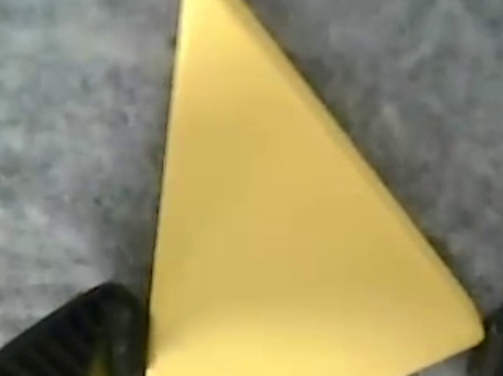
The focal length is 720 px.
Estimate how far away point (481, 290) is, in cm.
11.4
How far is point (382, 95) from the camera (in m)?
0.097
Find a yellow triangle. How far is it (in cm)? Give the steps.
Pixel: (303, 296)
Edges: (159, 220), (429, 247)
Size in the image = √((429 − 159)² + (247 − 220)²) = 271 px
True size ≈ 3.9 cm
Distance = focal length × true size / size in the image = 720 × 3.9 / 271 = 10.4 cm
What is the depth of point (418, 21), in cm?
9.2
